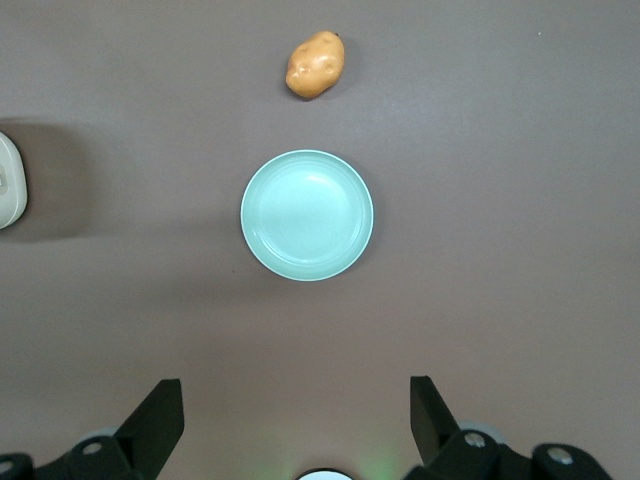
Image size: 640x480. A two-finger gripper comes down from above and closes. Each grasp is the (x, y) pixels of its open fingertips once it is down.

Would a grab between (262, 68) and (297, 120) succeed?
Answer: No

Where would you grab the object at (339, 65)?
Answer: [[298, 41], [333, 94]]

